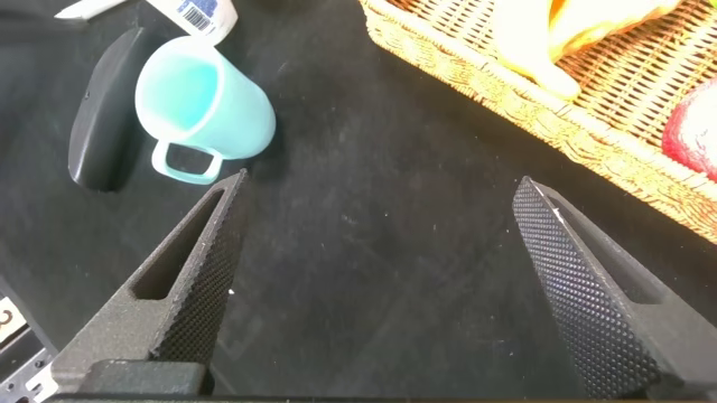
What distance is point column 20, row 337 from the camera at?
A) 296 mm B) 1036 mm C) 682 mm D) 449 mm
D) 449 mm
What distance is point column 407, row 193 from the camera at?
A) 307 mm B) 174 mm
A) 307 mm
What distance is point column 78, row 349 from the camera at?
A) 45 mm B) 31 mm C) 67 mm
C) 67 mm
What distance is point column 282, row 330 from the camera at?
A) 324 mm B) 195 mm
A) 324 mm
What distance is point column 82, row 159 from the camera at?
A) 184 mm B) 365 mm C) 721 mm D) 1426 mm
B) 365 mm
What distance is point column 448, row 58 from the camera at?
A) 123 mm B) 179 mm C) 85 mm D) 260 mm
D) 260 mm
